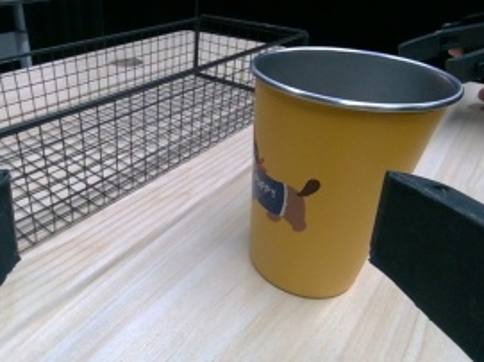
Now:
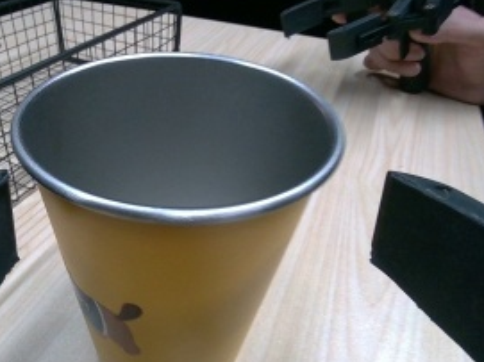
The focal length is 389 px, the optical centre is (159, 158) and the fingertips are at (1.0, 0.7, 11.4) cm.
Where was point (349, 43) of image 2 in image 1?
[467, 70]
